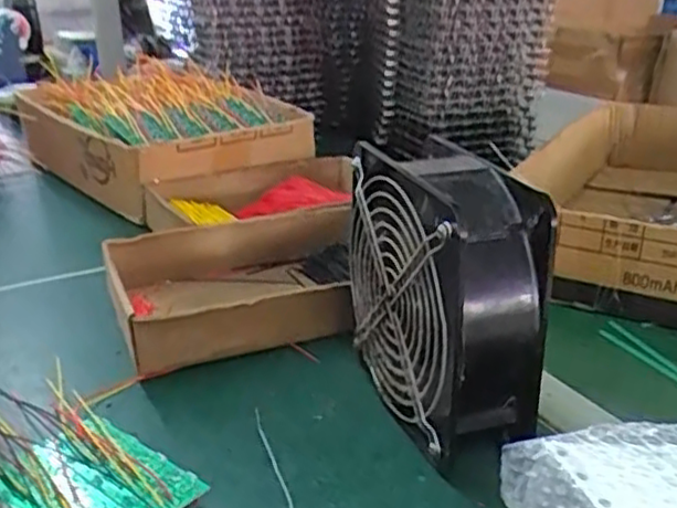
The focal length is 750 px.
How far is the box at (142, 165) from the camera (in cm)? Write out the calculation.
Edges: (29, 150), (314, 156)
True size ≈ 34.1 cm
Size in pixels = √((314 - 29)² + (156 - 150)²) = 285 px
Depth = focal length × true size / size in pixels = 750 × 34.1 / 285 = 89.7 cm
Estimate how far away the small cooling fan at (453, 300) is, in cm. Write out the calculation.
Edges: (455, 145), (438, 464)
True size ≈ 18.1 cm
Size in pixels = √((455 - 438)² + (464 - 145)²) = 319 px
Depth = focal length × true size / size in pixels = 750 × 18.1 / 319 = 42.6 cm
